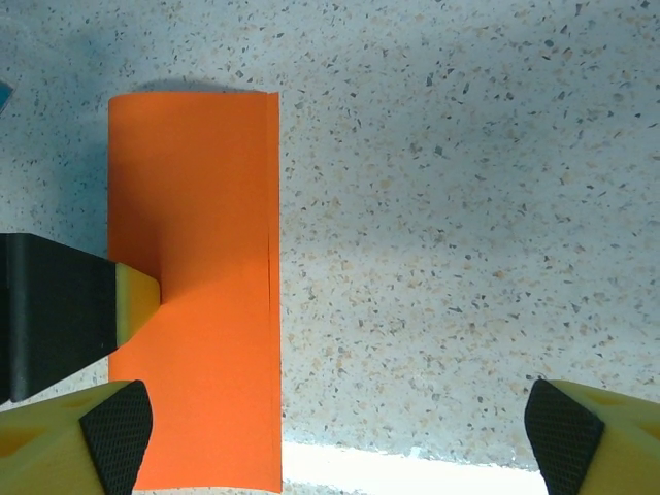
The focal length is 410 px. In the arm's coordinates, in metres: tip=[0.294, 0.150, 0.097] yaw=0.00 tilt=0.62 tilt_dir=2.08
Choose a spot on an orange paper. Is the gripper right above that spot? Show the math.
Orange paper: at (193, 169)
Going straight down, the gripper lands at: (404, 343)
Error right in the image ≈ -0.107 m
Error up in the image ≈ 0.087 m
Image right, in the arm's axes = (cos(yaw), sin(yaw)) = (cos(0.00), sin(0.00)) = (1.000, 0.000)
Image up, in the arm's axes = (-sin(yaw), cos(yaw)) = (0.000, 1.000)
Move = error right × image right + error up × image up = -0.107 × (1.000, 0.000) + 0.087 × (0.000, 1.000) = (-0.107, 0.087) m
Target = tip + move = (0.294, 0.150) + (-0.107, 0.087) = (0.187, 0.237) m
Length of the move = √((-0.107)² + 0.087²) = 0.138 m
Lined up (within 0.02 m)? 0.138 ≥ 0.02, so no
